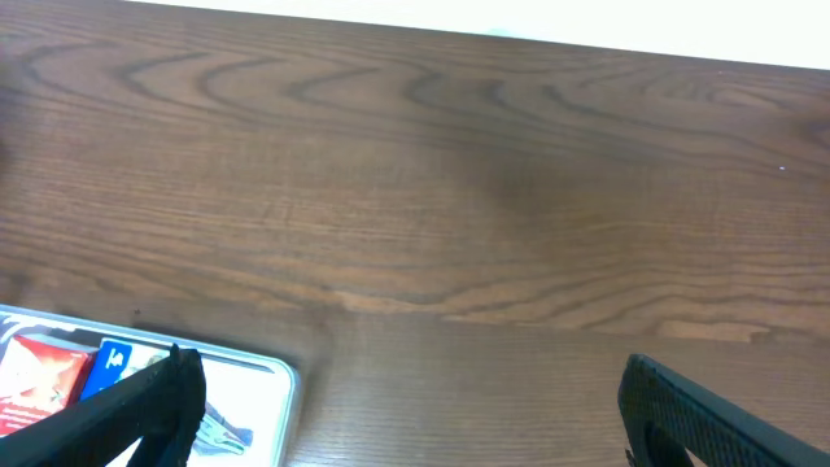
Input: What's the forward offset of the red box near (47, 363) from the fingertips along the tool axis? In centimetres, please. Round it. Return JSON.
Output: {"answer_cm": 20}
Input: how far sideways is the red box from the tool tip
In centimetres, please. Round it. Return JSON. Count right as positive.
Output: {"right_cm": -31}
